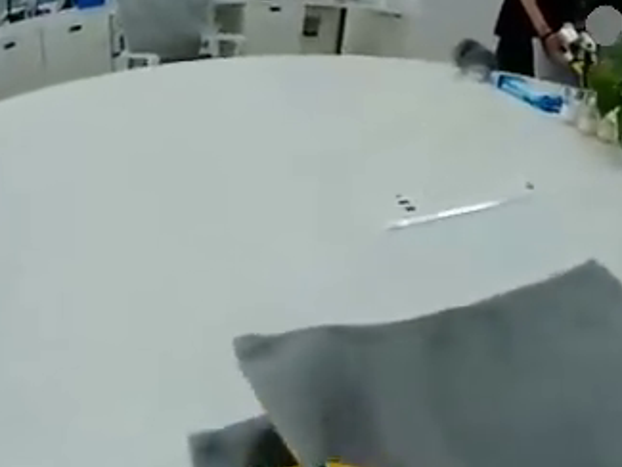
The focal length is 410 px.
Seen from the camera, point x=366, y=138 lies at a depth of 48.6 cm.
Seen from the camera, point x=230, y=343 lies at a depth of 22.4 cm.
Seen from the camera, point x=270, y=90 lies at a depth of 60.8 cm.
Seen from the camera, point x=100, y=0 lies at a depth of 236.7 cm.
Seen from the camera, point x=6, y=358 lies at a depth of 18.9 cm.
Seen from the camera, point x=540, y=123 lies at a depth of 71.3 cm.
